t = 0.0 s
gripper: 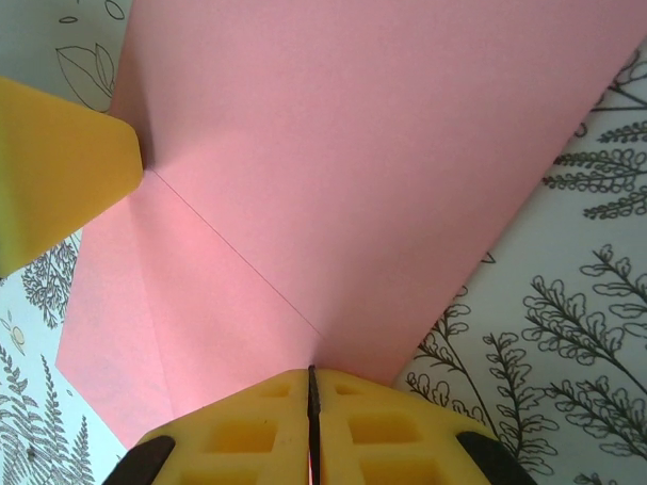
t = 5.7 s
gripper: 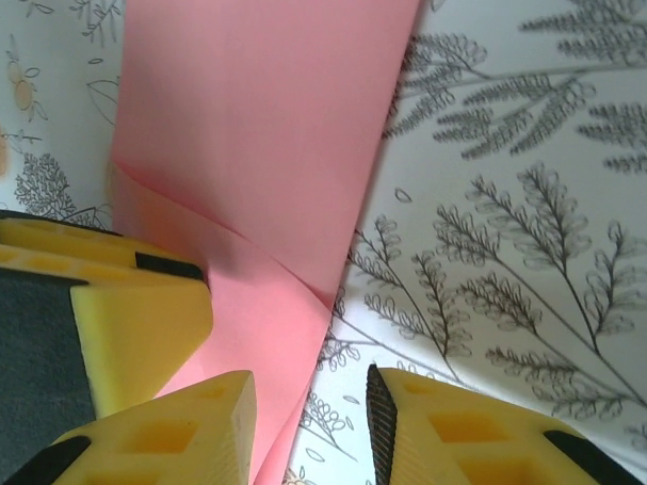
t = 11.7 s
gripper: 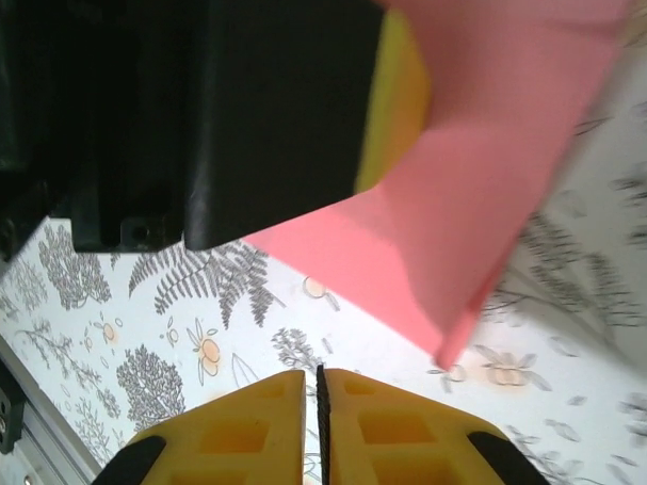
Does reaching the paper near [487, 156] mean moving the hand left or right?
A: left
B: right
B: right
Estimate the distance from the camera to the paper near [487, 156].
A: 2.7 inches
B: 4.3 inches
B: 4.3 inches
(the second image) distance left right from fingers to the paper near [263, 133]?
0.5 inches to the left
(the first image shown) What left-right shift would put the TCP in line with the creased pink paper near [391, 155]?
0.5 inches to the right
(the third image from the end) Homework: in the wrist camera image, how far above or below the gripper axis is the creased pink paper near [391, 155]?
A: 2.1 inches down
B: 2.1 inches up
B: 2.1 inches up
